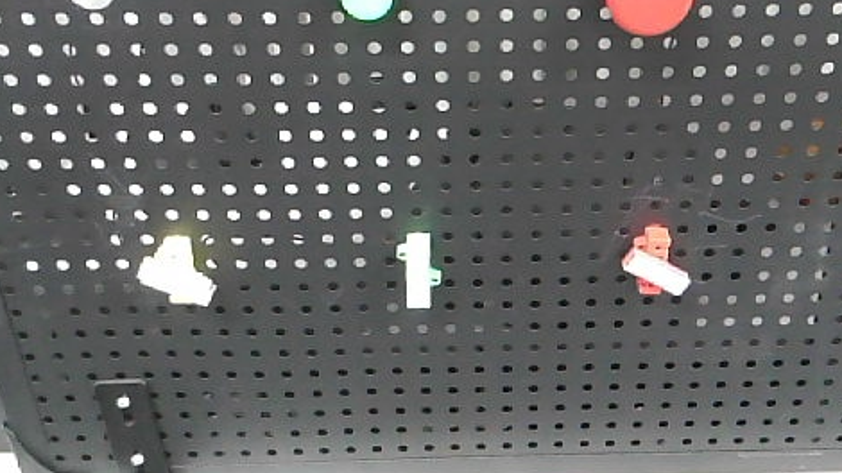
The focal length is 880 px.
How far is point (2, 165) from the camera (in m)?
0.45
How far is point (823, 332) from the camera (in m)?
0.51
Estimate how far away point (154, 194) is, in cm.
45.8
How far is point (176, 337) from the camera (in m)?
0.50
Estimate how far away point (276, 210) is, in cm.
45.8
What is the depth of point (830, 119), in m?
0.45
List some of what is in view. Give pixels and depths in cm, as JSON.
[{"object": "black perforated pegboard panel", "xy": [328, 67], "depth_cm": 42.3}]
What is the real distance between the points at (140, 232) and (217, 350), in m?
0.09
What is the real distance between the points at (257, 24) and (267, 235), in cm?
12.0
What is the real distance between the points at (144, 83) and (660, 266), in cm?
27.7
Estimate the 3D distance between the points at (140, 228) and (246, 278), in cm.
6.1
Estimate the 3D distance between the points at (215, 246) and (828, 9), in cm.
33.7
